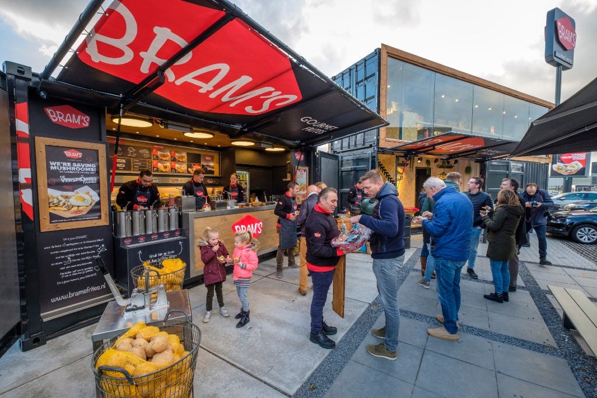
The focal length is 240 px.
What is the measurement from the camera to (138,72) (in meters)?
2.81

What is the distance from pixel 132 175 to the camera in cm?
744

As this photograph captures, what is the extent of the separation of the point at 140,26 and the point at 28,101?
7.23 ft

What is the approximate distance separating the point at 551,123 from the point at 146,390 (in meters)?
5.35

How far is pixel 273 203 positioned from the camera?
268 inches

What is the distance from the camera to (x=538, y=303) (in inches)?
159

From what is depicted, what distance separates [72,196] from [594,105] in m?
6.22

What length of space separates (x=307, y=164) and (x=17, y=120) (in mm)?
6123

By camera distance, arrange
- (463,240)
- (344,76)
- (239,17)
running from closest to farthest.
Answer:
1. (239,17)
2. (463,240)
3. (344,76)

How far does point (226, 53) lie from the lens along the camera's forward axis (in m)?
2.56

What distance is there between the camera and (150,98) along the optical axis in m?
3.65

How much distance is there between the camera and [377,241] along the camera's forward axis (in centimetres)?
267

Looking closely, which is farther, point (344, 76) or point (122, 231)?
point (344, 76)

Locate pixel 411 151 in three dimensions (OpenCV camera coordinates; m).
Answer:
(4.70, -1.96, 10.07)

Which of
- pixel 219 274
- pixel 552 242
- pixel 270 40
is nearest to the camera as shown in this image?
pixel 270 40

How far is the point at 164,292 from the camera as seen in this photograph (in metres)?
2.32

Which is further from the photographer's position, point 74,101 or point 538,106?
point 538,106

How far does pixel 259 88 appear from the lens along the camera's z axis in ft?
11.4

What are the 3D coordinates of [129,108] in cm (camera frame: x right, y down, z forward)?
(-245, -132, 353)

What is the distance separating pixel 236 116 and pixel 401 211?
3558 millimetres

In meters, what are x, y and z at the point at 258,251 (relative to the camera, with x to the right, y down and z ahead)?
(-0.99, 1.31, 6.05)

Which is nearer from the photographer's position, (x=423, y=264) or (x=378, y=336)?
(x=378, y=336)

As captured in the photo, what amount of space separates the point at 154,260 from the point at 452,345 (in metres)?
4.51
